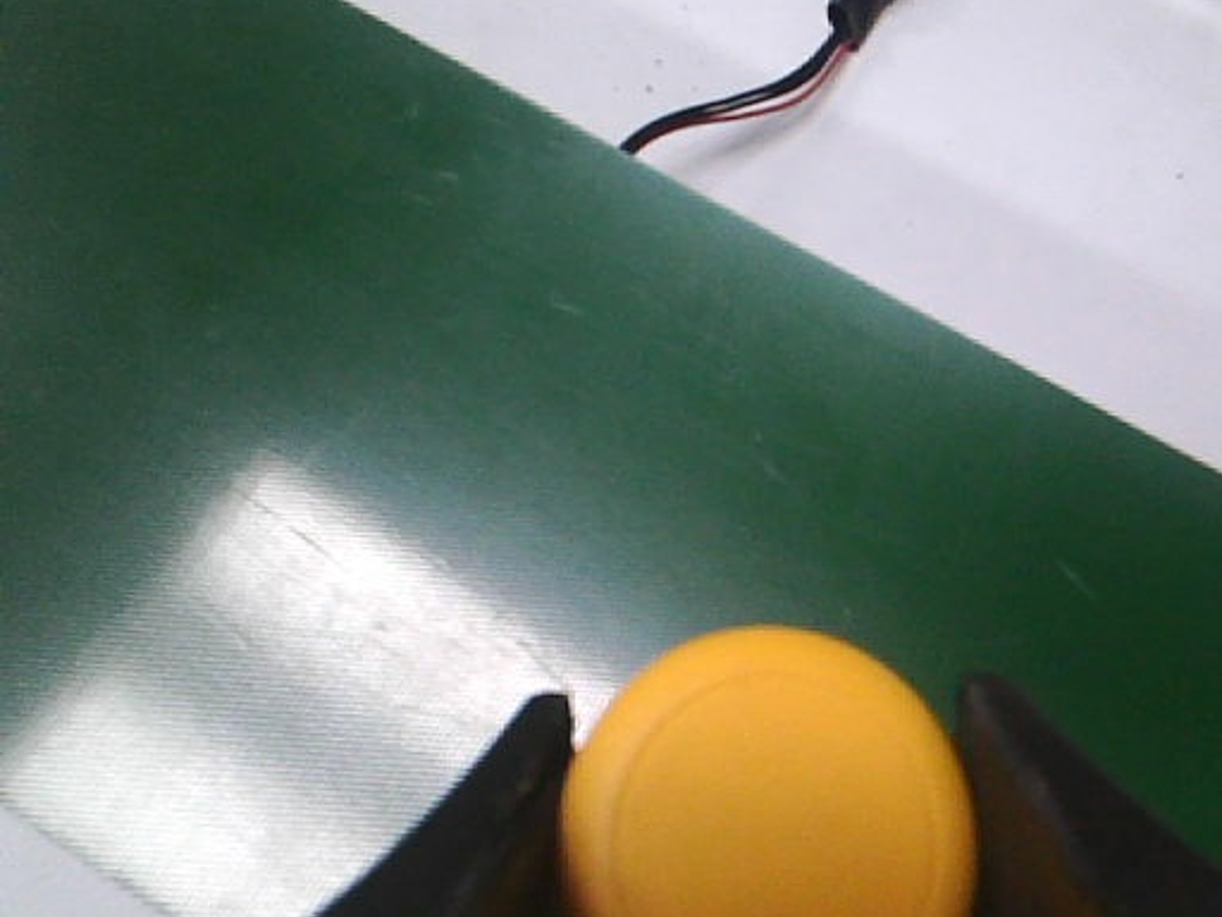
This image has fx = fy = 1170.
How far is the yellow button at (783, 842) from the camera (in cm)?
9.8
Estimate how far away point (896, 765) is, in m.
0.101
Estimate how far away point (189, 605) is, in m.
0.191
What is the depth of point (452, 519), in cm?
19.6
